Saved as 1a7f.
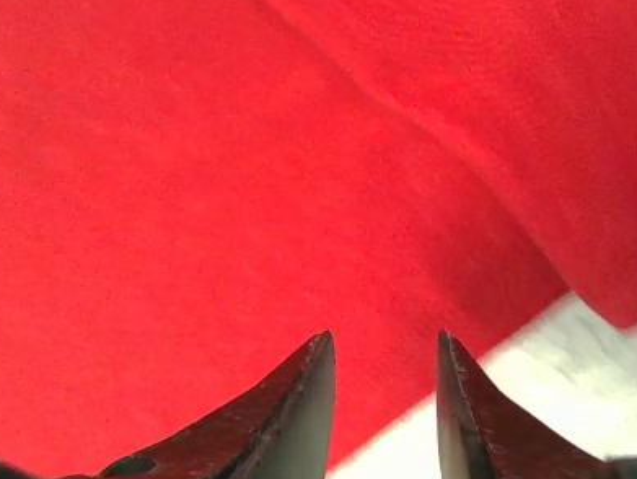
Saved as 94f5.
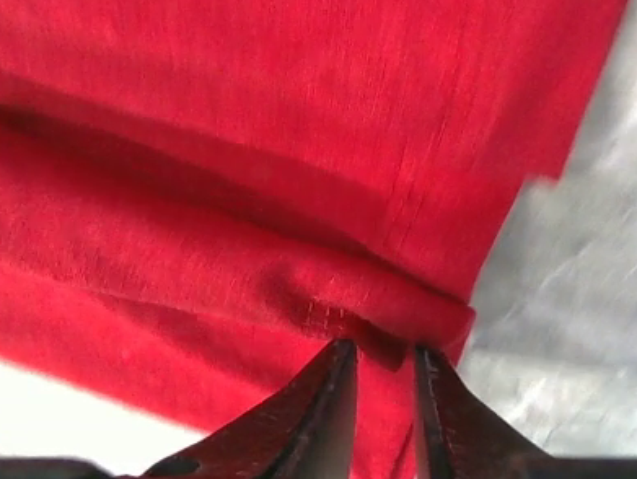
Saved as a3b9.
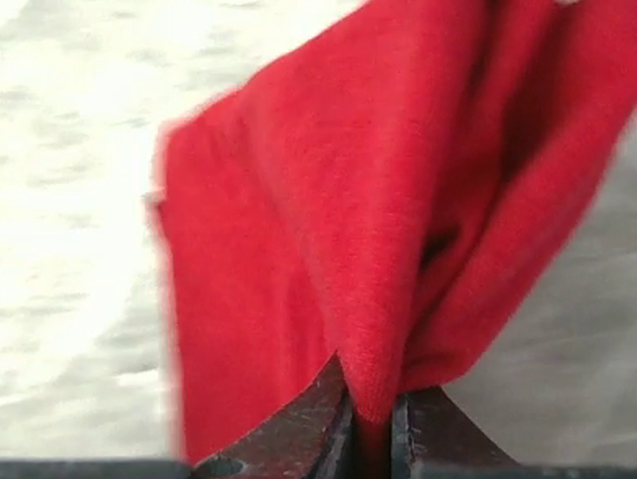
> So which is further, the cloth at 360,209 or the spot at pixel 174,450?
From the camera's viewpoint, the farther of the cloth at 360,209 and the spot at pixel 174,450 is the spot at pixel 174,450.
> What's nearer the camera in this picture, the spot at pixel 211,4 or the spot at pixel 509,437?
Weighing the spot at pixel 211,4 against the spot at pixel 509,437 for camera distance, the nearer is the spot at pixel 509,437.
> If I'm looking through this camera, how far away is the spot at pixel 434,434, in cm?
The z-distance from the camera to the spot at pixel 434,434 is 8.6 cm.
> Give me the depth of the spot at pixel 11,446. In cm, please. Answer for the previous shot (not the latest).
The image puts the spot at pixel 11,446 at a depth of 26.6 cm.
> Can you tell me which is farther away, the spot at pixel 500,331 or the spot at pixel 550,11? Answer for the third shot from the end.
For the spot at pixel 500,331 versus the spot at pixel 550,11, the deeper object is the spot at pixel 500,331.
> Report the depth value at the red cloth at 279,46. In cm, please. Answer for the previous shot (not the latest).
The depth at the red cloth at 279,46 is 12.6 cm.
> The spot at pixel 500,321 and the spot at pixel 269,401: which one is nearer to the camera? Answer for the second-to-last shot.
Of the spot at pixel 500,321 and the spot at pixel 269,401, the one in front from the camera's view is the spot at pixel 269,401.
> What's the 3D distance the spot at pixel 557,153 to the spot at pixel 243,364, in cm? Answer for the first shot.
The segment joining the spot at pixel 557,153 and the spot at pixel 243,364 has a length of 12.0 cm.
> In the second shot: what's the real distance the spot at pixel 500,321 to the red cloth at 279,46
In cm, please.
A string stretched from the spot at pixel 500,321 to the red cloth at 279,46 would measure 7.7 cm.
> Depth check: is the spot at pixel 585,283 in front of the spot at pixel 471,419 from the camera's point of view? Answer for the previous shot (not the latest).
Nope.
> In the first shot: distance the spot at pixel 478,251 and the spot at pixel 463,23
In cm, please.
As the crow flies, the spot at pixel 478,251 to the spot at pixel 463,23 is 6.4 cm.
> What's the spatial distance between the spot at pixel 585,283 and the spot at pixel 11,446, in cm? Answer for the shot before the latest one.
A string stretched from the spot at pixel 585,283 to the spot at pixel 11,446 would measure 23.5 cm.
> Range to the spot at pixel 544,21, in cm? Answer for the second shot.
The distance from the camera to the spot at pixel 544,21 is 10.4 cm.
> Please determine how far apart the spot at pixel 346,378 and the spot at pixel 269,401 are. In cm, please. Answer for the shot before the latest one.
The distance from the spot at pixel 346,378 to the spot at pixel 269,401 is 3.8 cm.
